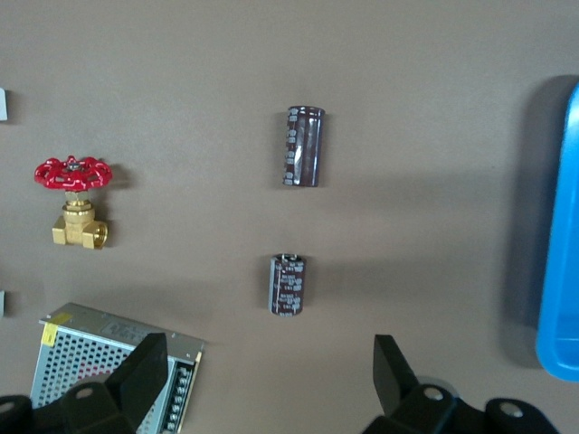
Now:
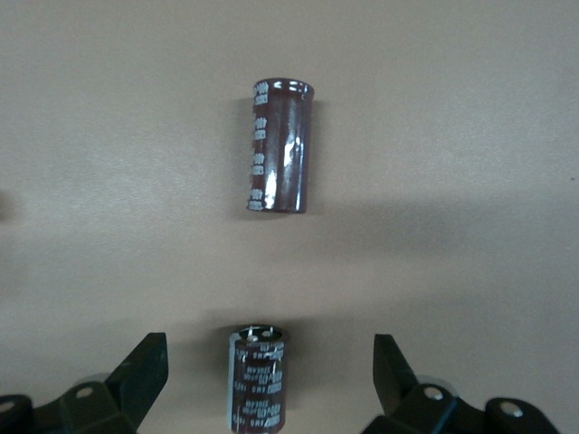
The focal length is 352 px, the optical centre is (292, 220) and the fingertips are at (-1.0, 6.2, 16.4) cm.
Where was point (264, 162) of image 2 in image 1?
[294, 156]
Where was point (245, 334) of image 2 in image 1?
[280, 257]
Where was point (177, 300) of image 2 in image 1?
[237, 238]
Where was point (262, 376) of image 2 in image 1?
[290, 280]
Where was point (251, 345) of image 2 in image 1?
[284, 263]
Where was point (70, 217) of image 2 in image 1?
[172, 186]
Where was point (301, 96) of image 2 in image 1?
[317, 117]
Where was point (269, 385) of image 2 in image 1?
[294, 286]
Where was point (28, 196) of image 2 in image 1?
[147, 173]
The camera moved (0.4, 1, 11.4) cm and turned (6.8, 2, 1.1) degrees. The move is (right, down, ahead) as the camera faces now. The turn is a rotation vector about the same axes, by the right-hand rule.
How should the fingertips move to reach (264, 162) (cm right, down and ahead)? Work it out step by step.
Match in image 1: (294, 156)
Lens distortion: small
Corrected for the turn = (294, 156) rotated by (-6.8, -2, -1.1) degrees = (281, 199)
Shift in y = 199 - 162 = 37 px
Pixels from centre = 199 - 220 = -21 px
Depth = (focal length * move down - pixels from centre * move ahead) / shift = (352 * 1 - (-21) * 11.4) / 37 = (352 - (-239.4)) / 37 = 591.4 / 37 = 16.0 cm
Right of the camera = (x - centre x) * depth / focal length = (264 - 292) * 16.0 / 352 = -1.3 cm
Down from the camera = (y - centre y) * depth / focal length = (162 - 220) * 16.0 / 352 = -2.6 cm
Offset = (right, down, depth) - fingertips = (-1.3, -2.6, 16.0) - (-1.0, 6.2, 16.4) = (-0.3, -8.8, -0.4) cm
Between the fingers? no
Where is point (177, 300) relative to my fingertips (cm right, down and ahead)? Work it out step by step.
Match in image 1: (237, 238)
Lens distortion: small
Corrected for the turn = (237, 238) rotated by (-6.8, -2, -1.1) degrees = (224, 282)
Shift in x = 224 - 177 = 47 px
Pixels from centre = 224 - 292 = -68 px
Depth = (focal length * move right - pixels from centre * move ahead) / shift = (352 * 0.4 - (-68) * 11.4) / 47 = (140.8 - (-775.2)) / 47 = 916 / 47 = 19.5 cm
Right of the camera = (x - centre x) * depth / focal length = (177 - 292) * 19.5 / 352 = -6.4 cm
Down from the camera = (y - centre y) * depth / focal length = (300 - 220) * 19.5 / 352 = 4.4 cm
Offset = (right, down, depth) - fingertips = (-6.4, 4.4, 19.5) - (-1.0, 6.2, 16.4) = (-5.4, -1.8, 3.1) cm
Between the fingers? no
